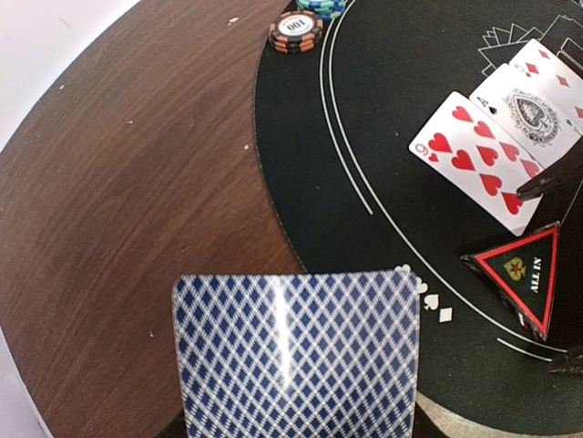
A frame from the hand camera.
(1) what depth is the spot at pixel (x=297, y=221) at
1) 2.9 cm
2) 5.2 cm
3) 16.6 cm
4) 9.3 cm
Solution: 3) 16.6 cm
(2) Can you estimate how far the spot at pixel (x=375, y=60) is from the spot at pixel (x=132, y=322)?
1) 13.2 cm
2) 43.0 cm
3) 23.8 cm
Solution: 3) 23.8 cm
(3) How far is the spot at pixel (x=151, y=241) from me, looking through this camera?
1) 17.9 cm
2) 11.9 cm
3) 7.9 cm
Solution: 1) 17.9 cm
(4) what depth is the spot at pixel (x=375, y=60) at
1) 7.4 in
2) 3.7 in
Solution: 1) 7.4 in
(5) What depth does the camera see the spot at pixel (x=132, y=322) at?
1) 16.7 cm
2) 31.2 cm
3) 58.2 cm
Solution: 1) 16.7 cm
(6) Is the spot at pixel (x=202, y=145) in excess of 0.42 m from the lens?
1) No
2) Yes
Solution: 1) No
